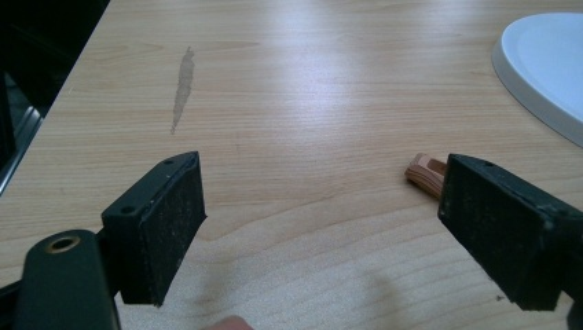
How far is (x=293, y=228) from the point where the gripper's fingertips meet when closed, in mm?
33

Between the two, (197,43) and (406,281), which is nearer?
(406,281)

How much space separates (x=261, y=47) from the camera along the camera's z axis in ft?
0.746

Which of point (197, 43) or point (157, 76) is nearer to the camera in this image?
point (157, 76)

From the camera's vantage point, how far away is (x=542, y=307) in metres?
0.068

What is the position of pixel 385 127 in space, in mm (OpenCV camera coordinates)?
(55, -22, 175)

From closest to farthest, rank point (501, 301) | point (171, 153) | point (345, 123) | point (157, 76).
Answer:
point (501, 301), point (171, 153), point (345, 123), point (157, 76)

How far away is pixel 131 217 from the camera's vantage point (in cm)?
6.3

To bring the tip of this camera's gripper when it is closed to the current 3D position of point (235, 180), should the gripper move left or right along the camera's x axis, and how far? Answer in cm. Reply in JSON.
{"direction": "left", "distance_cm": 3.7}

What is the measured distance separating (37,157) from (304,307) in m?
0.150

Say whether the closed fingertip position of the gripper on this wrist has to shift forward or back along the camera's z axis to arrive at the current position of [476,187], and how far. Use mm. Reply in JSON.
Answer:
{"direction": "back", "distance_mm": 30}

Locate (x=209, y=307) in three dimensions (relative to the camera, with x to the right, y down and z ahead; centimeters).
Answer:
(-3.0, 5.2, 10.8)

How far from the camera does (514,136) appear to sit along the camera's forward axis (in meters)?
0.176

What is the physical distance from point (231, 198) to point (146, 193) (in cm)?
6.7

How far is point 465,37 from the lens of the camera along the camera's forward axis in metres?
0.255

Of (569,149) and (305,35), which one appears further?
(305,35)

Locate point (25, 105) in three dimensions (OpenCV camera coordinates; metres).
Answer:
(-1.083, -0.244, 1.205)

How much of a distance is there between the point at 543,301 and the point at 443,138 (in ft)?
0.387

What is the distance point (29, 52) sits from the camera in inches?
41.31

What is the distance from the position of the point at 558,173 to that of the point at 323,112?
0.429ft

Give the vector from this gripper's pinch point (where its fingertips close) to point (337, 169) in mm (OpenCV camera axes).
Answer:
(14, 0, 41)

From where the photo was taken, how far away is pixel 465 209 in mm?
86

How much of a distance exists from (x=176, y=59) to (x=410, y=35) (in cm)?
19.1

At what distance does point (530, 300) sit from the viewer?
0.068 meters

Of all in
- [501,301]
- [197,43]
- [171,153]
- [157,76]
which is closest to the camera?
[501,301]

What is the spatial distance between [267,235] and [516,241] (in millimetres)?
86

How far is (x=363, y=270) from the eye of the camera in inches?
4.68
